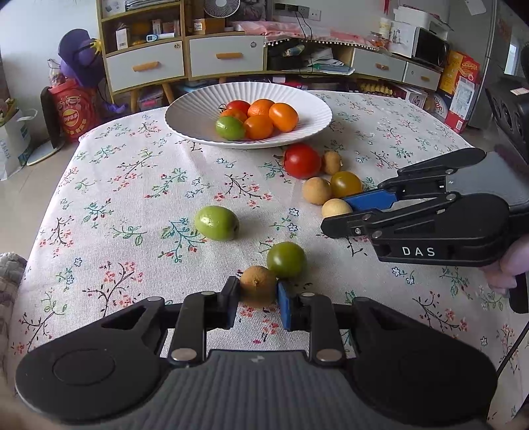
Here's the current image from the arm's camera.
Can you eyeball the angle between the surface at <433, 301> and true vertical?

roughly 90°

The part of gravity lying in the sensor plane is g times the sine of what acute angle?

roughly 44°

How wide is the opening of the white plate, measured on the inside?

roughly 7.7 inches

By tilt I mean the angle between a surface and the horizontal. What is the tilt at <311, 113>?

roughly 29°

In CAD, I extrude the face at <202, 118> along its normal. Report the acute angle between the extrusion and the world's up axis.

roughly 25°

